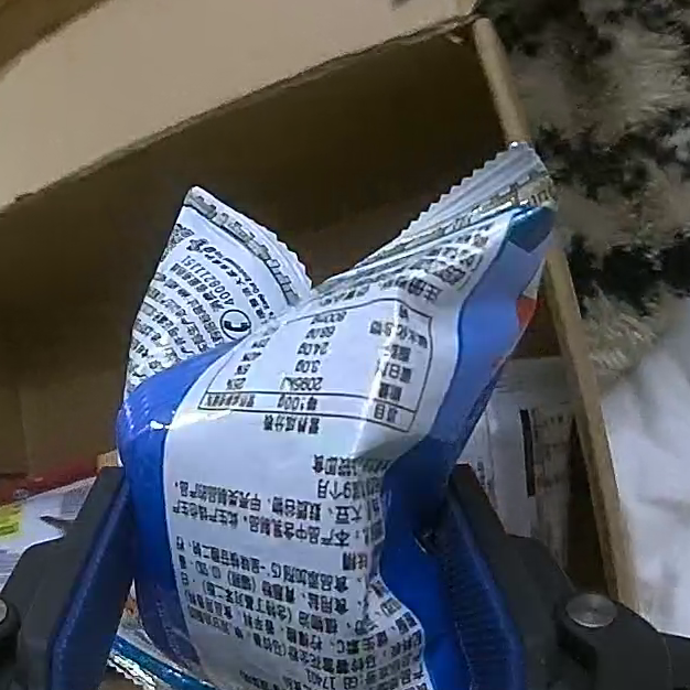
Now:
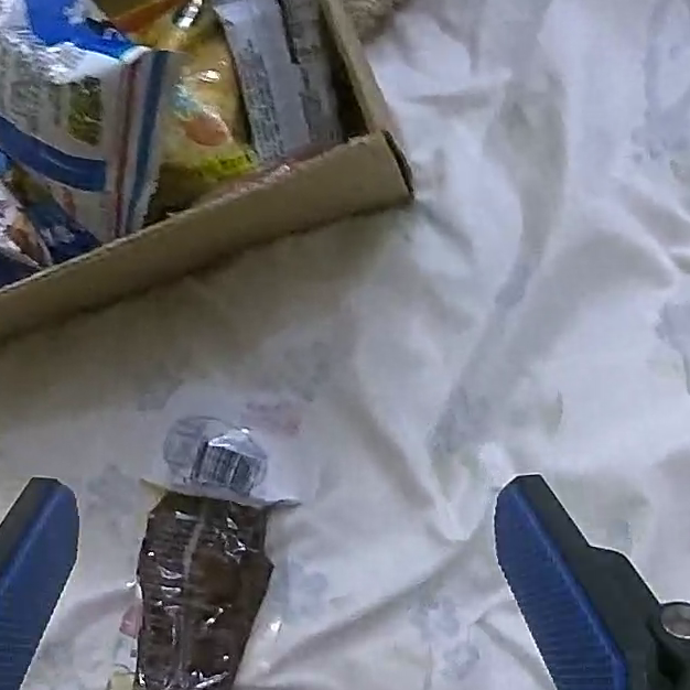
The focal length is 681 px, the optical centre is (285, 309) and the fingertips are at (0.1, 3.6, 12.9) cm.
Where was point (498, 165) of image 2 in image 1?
out of view
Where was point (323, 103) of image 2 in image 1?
[554, 539]
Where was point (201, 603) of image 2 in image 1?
out of view
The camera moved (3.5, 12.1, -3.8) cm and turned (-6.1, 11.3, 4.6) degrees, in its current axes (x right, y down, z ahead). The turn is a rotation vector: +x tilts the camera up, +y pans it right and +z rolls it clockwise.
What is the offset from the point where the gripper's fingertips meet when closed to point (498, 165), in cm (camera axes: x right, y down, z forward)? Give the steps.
Same point in image 1: out of view, so can't triangulate
Depth by eye: about 24.5 cm
Right of the camera: about 8.1 cm
Down from the camera: about -5.4 cm
From the fingertips = (right, down, depth) - fingertips = (8.1, -5.4, 24.5) - (0.1, 3.6, 12.9) = (8.0, -9.0, 11.6) cm
Would the fingertips close on that exact spot? no
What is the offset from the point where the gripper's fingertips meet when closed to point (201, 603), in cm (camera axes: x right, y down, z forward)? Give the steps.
Same point in image 1: out of view, so can't triangulate
Depth by eye: about 22.2 cm
Right of the camera: about -3.0 cm
Down from the camera: about 10.3 cm
From the fingertips = (right, down, depth) - fingertips = (-3.0, 10.3, 22.2) - (0.1, 3.6, 12.9) = (-3.1, 6.7, 9.3) cm
Would the fingertips close on that exact spot? no
